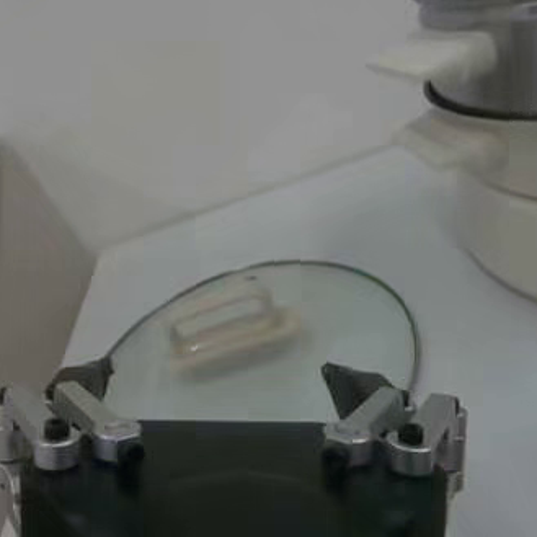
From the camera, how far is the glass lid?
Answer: 16.2 inches
